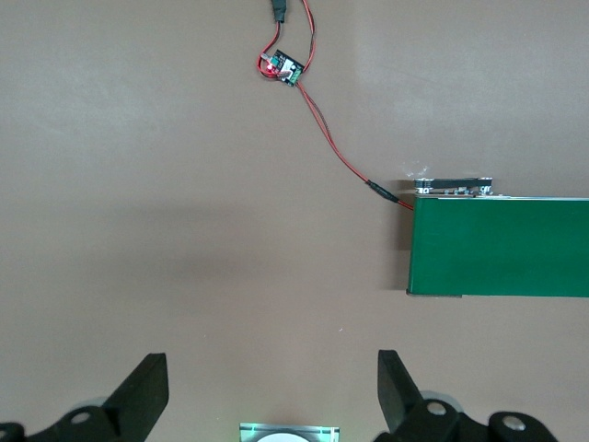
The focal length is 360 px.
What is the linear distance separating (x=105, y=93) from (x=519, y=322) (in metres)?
0.796

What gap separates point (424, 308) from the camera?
622 millimetres

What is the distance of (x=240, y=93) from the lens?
55.6 centimetres

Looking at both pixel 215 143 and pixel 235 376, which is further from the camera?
pixel 235 376

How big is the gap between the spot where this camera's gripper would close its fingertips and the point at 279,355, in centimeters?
52.5

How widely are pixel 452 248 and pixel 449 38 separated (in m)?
0.311

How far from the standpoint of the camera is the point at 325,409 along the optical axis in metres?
0.678

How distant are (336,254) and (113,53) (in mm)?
478

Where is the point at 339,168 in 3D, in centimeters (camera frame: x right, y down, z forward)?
(6.7, -9.2, 57.5)

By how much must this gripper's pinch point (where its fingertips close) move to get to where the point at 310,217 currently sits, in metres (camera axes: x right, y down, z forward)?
(0.032, -0.074, 0.432)

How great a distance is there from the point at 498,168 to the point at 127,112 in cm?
60.0

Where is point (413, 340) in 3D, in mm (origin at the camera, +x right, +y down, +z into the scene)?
(209, 206, 637)

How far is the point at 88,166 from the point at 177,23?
0.273 meters

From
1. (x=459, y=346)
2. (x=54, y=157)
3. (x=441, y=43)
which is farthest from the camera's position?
(x=459, y=346)

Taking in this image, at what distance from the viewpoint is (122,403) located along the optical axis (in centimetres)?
11.4

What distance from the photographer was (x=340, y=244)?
1.982 ft

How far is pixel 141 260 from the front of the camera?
0.628 metres

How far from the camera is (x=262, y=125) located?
1.858 feet

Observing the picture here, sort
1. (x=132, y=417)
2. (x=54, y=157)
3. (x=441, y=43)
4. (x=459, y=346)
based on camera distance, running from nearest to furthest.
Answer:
(x=132, y=417) → (x=441, y=43) → (x=54, y=157) → (x=459, y=346)

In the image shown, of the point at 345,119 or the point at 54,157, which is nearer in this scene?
the point at 345,119

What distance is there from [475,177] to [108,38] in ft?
2.020

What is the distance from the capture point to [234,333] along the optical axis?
0.651 m

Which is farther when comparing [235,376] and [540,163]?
[235,376]

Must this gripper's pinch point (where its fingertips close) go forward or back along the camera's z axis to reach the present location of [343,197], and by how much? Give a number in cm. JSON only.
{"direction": "forward", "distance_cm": 42.2}

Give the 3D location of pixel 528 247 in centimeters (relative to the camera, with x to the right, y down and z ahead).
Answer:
(33.9, 3.2, 51.8)

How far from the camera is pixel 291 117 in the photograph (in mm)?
561

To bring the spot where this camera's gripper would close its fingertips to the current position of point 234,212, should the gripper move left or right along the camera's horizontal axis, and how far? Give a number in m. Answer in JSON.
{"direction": "left", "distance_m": 0.096}
